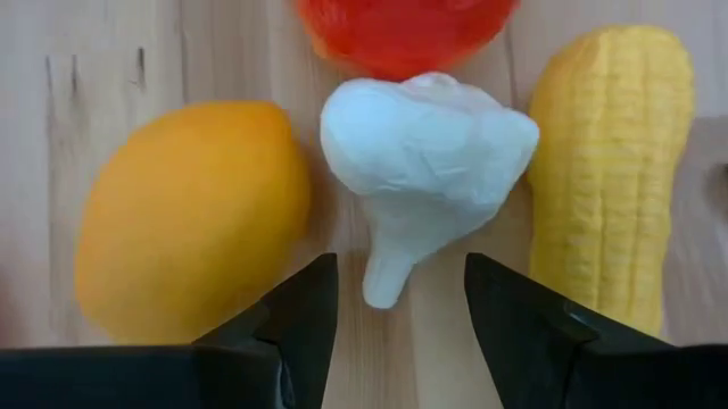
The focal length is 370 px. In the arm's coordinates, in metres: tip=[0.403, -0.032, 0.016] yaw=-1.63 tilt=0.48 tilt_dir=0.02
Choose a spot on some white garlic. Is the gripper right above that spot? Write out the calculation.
White garlic: pixel (427, 159)
Where the gripper would land: (401, 272)
Error right in the image ≈ 0.005 m
Error up in the image ≈ 0.025 m
Image right, in the arm's axes = (cos(yaw), sin(yaw)) = (cos(-1.63), sin(-1.63)) = (-0.059, -0.998)
Image up, in the arm's axes = (-sin(yaw), cos(yaw)) = (0.998, -0.059)
Move = error right × image right + error up × image up = 0.005 × (-0.059, -0.998) + 0.025 × (0.998, -0.059) = (0.025, -0.006) m
New position = tip + move = (0.403, -0.032) + (0.025, -0.006) = (0.428, -0.038) m
Distance to move = √(0.025² + (-0.006)²) = 0.026 m
Lined up (within 0.02 m)? 0.026 ≥ 0.02, so no
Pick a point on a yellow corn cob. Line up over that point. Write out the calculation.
Yellow corn cob: pixel (607, 170)
Where the gripper would land: (401, 272)
Error right in the image ≈ 0.053 m
Error up in the image ≈ 0.027 m
Image right, in the arm's axes = (cos(yaw), sin(yaw)) = (cos(-1.63), sin(-1.63)) = (-0.059, -0.998)
Image up, in the arm's axes = (-sin(yaw), cos(yaw)) = (0.998, -0.059)
Move = error right × image right + error up × image up = 0.053 × (-0.059, -0.998) + 0.027 × (0.998, -0.059) = (0.024, -0.054) m
New position = tip + move = (0.403, -0.032) + (0.024, -0.054) = (0.427, -0.086) m
Distance to move = √(0.024² + (-0.054)²) = 0.059 m
Already lined up (within 0.02 m)? 0.059 ≥ 0.02, so no
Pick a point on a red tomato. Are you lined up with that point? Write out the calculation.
Red tomato: pixel (397, 27)
Where the gripper would land: (401, 272)
Error right in the image ≈ -0.002 m
Error up in the image ≈ 0.061 m
Image right, in the arm's axes = (cos(yaw), sin(yaw)) = (cos(-1.63), sin(-1.63)) = (-0.059, -0.998)
Image up, in the arm's axes = (-sin(yaw), cos(yaw)) = (0.998, -0.059)
Move = error right × image right + error up × image up = -0.002 × (-0.059, -0.998) + 0.061 × (0.998, -0.059) = (0.061, -0.002) m
New position = tip + move = (0.403, -0.032) + (0.061, -0.002) = (0.464, -0.034) m
Distance to move = √(0.061² + (-0.002)²) = 0.061 m
Lined up (within 0.02 m)? 0.061 ≥ 0.02, so no
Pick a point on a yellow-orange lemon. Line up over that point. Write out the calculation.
Yellow-orange lemon: pixel (187, 216)
Where the gripper would land: (401, 272)
Error right in the image ≈ -0.051 m
Error up in the image ≈ 0.014 m
Image right, in the arm's axes = (cos(yaw), sin(yaw)) = (cos(-1.63), sin(-1.63)) = (-0.059, -0.998)
Image up, in the arm's axes = (-sin(yaw), cos(yaw)) = (0.998, -0.059)
Move = error right × image right + error up × image up = -0.051 × (-0.059, -0.998) + 0.014 × (0.998, -0.059) = (0.017, 0.050) m
New position = tip + move = (0.403, -0.032) + (0.017, 0.050) = (0.420, 0.018) m
Distance to move = √(0.017² + 0.050²) = 0.053 m
Already lined up (within 0.02 m)? 0.053 ≥ 0.02, so no
